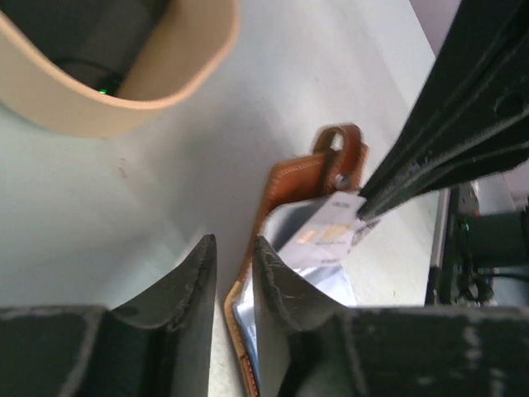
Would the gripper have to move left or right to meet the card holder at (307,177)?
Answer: Right.
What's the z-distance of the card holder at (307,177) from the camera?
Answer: Close to 0.158m.
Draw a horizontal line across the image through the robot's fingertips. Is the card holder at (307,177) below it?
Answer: No.
